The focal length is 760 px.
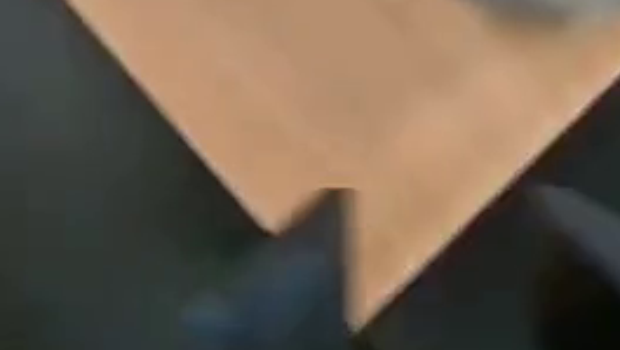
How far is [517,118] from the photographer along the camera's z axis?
0.232 meters

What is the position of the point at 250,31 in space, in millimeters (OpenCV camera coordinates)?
(-17, -42, 223)

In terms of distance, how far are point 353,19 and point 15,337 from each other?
0.223 meters

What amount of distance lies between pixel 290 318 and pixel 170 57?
162mm

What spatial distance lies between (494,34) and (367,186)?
62 mm

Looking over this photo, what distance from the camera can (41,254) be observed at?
0.356 meters

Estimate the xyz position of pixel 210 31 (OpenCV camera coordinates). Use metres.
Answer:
(-0.029, -0.042, 0.222)

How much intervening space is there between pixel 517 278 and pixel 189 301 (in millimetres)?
161

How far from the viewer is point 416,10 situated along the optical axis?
229mm

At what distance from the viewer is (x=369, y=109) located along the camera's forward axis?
0.226 metres

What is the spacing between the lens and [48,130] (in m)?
0.357

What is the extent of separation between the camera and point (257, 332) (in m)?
0.067

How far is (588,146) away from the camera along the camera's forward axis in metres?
0.389

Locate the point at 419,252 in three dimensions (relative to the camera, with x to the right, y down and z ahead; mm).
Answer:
(33, 22, 228)

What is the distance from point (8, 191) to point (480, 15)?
231 mm

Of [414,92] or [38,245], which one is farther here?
[38,245]

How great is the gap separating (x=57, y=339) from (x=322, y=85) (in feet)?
0.656

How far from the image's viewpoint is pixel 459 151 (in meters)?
0.230

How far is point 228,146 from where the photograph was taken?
22.1 cm
